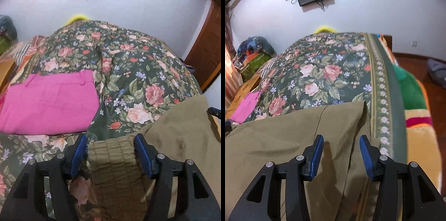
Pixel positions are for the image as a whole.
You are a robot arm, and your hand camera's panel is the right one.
In three-dimensional space, how far apart are the spot at <330, 183> and the spot at <313, 62> in m? Roughly is fine.
=> 0.29 metres
which is deeper the spot at <316, 61> or the pants @ <276, 136>
=> the spot at <316, 61>
Estimate the true distance between the pants @ <276, 136> and the spot at <266, 56>. Measure in m. Roughly is fine.
=> 1.78 metres
From the camera, how far is the spot at <266, 56> in m? Roughly is fine.
=> 1.29 metres
